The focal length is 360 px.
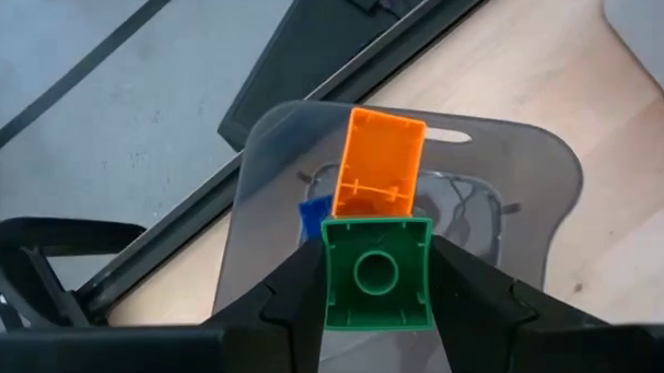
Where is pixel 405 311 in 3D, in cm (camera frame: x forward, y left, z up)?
(9.7, -2.0, -3.4)

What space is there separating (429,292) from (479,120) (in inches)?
5.72

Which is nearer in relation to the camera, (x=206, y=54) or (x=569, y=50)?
(x=569, y=50)

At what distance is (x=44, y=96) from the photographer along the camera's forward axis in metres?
1.345

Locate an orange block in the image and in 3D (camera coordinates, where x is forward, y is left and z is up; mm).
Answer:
[380,166], at (110, -15, 6)

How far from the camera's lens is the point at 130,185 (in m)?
1.192

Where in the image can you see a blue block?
[313,218]

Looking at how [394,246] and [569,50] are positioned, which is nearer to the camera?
[394,246]

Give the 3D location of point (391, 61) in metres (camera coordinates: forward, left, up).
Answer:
(0.215, -0.036, 0.076)

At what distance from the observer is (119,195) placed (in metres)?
1.199

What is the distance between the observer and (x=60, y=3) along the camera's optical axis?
1406 millimetres

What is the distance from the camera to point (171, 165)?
1163 millimetres

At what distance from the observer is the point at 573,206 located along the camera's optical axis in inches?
7.64

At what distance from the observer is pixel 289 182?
22.1cm

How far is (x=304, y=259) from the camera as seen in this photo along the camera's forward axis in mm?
87

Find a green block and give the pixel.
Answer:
(377,272)

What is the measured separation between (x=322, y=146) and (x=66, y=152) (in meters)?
1.427

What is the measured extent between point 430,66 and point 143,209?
1.168m

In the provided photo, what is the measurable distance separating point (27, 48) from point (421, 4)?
70.48 inches

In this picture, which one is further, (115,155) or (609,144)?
(115,155)
